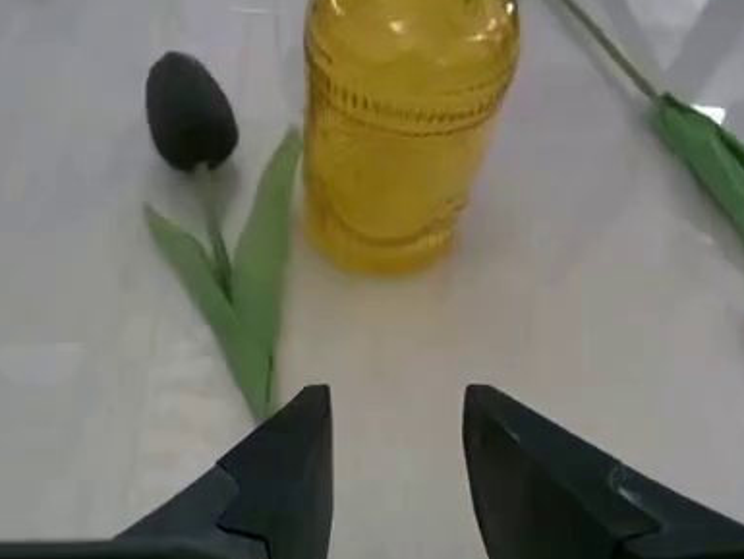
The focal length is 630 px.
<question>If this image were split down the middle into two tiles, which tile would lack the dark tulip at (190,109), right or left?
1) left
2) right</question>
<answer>2</answer>
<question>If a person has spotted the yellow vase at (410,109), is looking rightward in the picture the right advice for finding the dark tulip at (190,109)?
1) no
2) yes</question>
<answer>1</answer>
